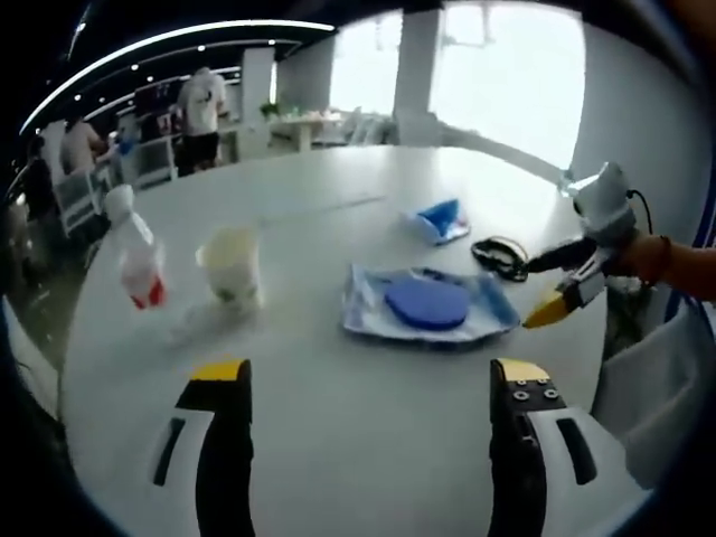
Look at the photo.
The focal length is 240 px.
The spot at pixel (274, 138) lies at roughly 3.54 m from the camera.
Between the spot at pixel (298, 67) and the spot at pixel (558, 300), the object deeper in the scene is the spot at pixel (298, 67).
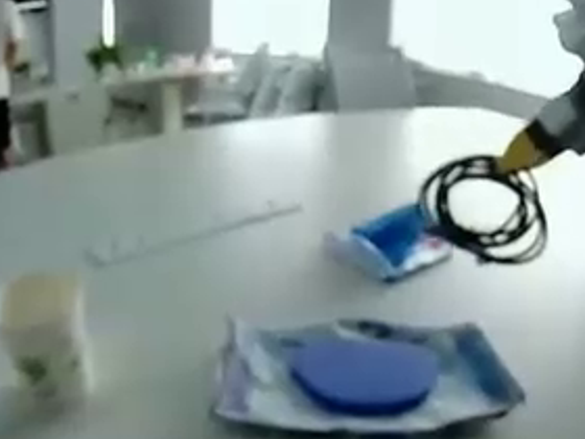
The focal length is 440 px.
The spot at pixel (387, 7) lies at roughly 2.70 m from the camera.
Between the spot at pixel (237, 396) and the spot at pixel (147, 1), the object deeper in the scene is the spot at pixel (147, 1).
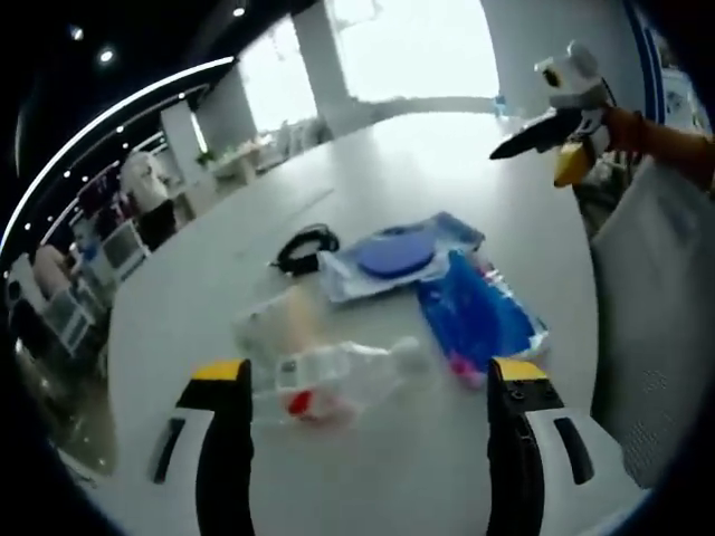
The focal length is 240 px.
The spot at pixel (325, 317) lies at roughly 0.26 m from the camera.
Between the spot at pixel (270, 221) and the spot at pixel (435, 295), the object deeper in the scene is the spot at pixel (270, 221).
